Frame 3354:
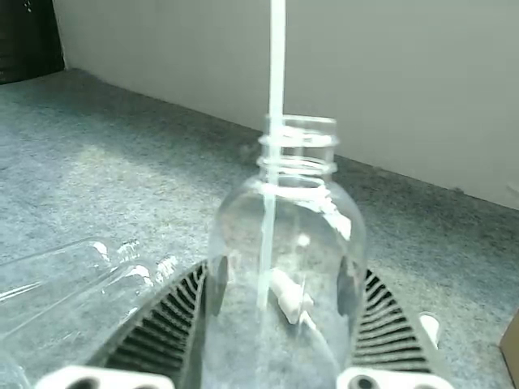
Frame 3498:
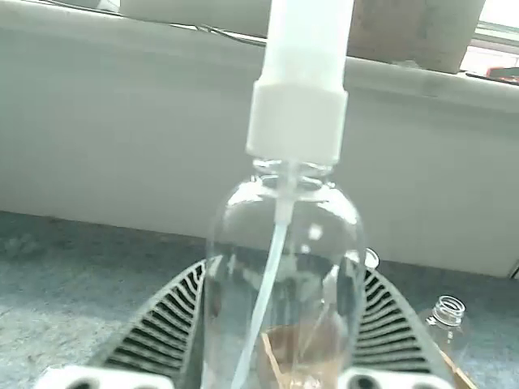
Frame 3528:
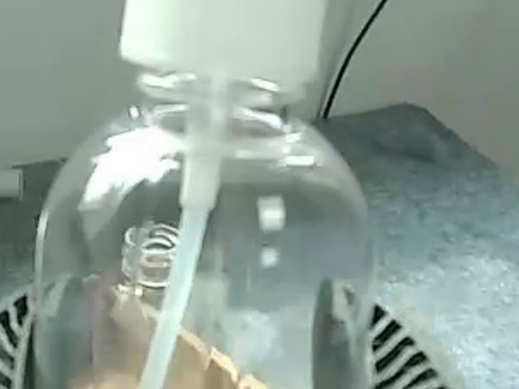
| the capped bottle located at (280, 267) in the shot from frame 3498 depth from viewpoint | 8.5 centimeters |
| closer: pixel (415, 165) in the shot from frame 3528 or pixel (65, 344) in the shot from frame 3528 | pixel (65, 344) in the shot from frame 3528 |
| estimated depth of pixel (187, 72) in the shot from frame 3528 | 8.1 centimeters |
